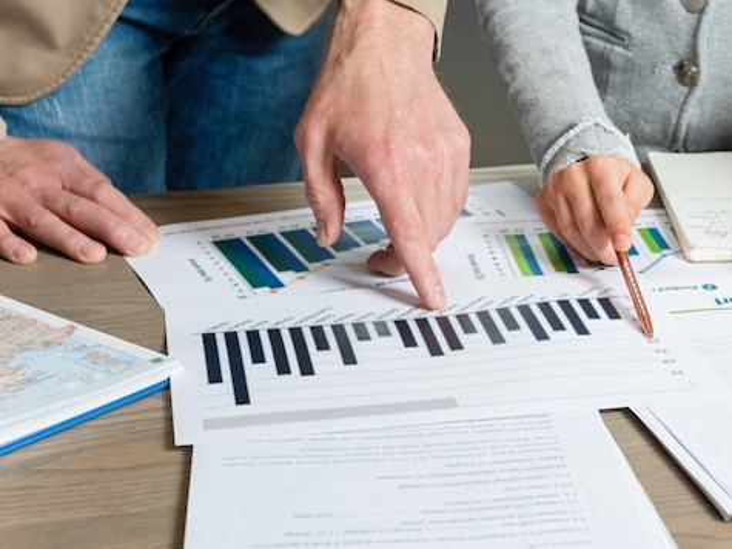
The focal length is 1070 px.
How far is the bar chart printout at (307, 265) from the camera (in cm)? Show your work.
Opposite edges: (132, 268), (537, 215)
Physical span: about 36.8 cm
Span in pixels = sqrt((537 - 132)^2 + (268 - 215)^2) = 408 px
Depth = focal length * physical span / span in pixels = 1070 * 36.8 / 408 = 96.5 cm
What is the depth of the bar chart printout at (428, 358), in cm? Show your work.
Opposite edges: (170, 381), (666, 338)
Physical span: about 35.4 cm
Span in pixels = sqrt((666 - 170)^2 + (381 - 338)^2) = 498 px
Depth = focal length * physical span / span in pixels = 1070 * 35.4 / 498 = 76.1 cm
